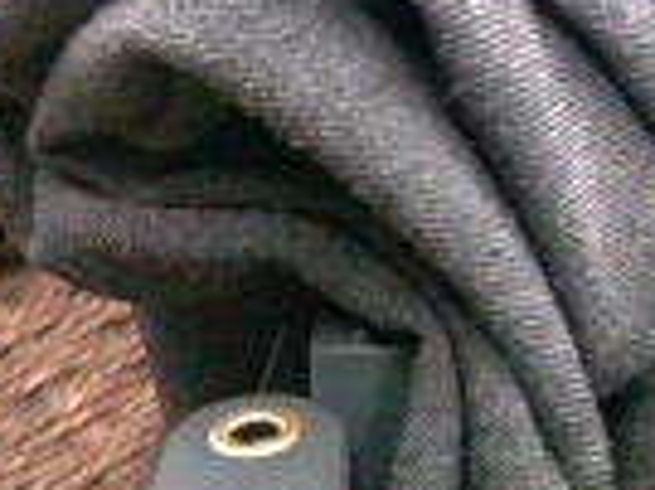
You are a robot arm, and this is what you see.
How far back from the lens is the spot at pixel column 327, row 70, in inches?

3.1 inches

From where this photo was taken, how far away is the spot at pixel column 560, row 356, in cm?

7.8 centimeters

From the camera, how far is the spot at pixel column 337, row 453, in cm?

7.5 centimeters

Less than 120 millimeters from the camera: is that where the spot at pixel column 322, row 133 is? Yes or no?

yes

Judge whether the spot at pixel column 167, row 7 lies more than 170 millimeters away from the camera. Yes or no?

no

